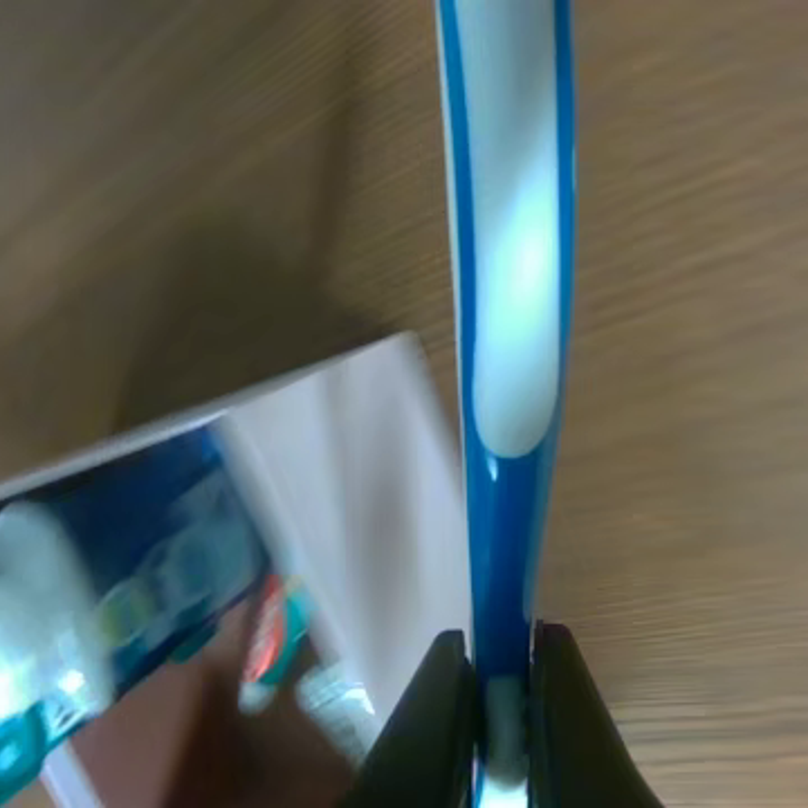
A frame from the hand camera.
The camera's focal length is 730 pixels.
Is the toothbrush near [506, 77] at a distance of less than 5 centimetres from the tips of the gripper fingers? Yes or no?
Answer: No
